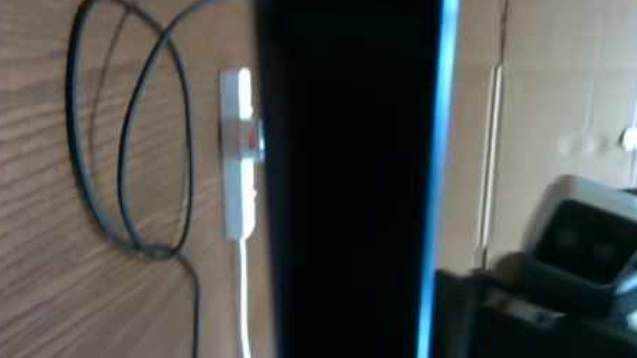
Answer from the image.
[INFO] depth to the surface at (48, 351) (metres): 0.257
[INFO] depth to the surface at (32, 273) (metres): 0.244
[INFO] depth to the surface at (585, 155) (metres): 0.915
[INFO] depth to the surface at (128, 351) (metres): 0.345
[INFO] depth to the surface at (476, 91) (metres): 0.907
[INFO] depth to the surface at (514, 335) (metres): 0.230
